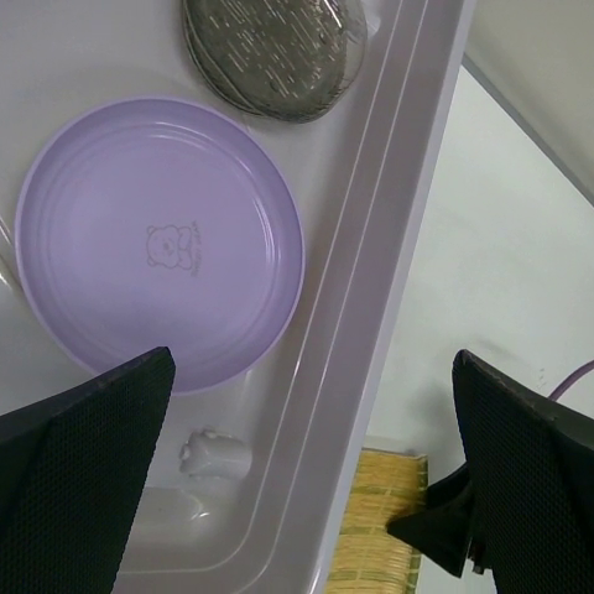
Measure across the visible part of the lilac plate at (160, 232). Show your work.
Real span ≈ 19.8 cm
Edges: (19, 208), (302, 275)
Apparent span = √((302 − 19)² + (275 − 208)²) = 291 px
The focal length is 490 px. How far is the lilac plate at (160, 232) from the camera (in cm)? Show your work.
Depth = focal length × real span ÷ apparent span = 490 × 19.8 ÷ 291 = 33.3 cm
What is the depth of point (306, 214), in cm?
42.0
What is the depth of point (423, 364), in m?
0.541
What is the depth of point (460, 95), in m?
0.560
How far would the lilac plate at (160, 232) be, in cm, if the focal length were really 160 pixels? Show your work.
Depth = focal length × real span ÷ apparent span = 160 × 19.8 ÷ 291 = 10.9 cm
